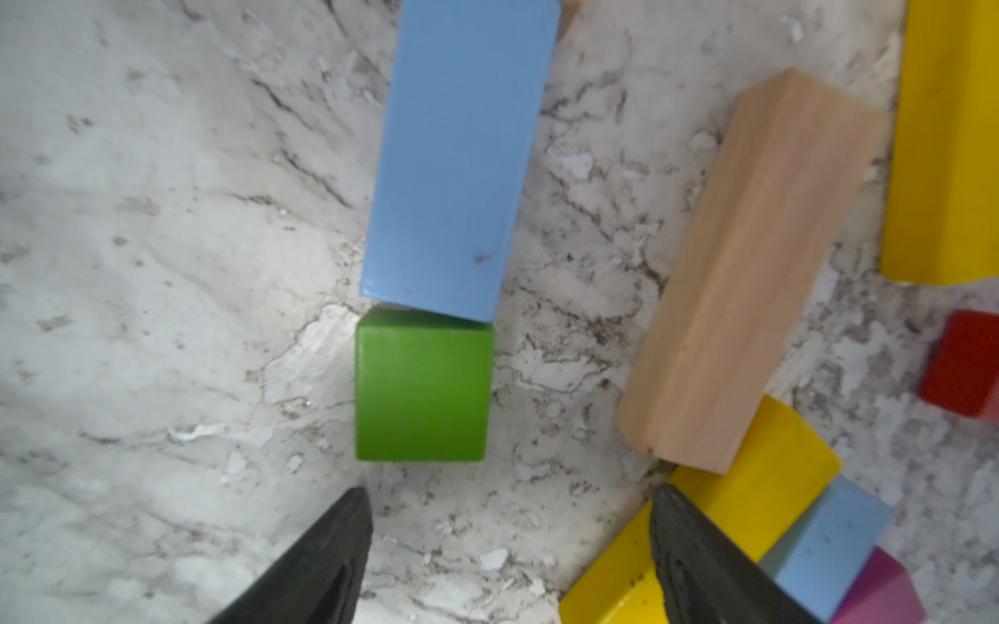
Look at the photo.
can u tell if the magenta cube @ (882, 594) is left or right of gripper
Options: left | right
right
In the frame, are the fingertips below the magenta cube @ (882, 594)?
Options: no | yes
no
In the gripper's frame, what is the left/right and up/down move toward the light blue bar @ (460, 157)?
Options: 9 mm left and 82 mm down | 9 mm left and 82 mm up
9 mm left and 82 mm up
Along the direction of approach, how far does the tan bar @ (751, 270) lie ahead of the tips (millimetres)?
16 mm
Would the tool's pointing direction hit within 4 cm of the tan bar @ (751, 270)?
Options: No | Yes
No
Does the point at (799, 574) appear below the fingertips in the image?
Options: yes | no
yes
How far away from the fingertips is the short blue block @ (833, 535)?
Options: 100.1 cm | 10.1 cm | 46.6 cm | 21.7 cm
10.1 cm
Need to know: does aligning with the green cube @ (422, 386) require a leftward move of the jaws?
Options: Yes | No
Yes
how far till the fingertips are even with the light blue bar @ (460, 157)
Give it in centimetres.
1.2 cm
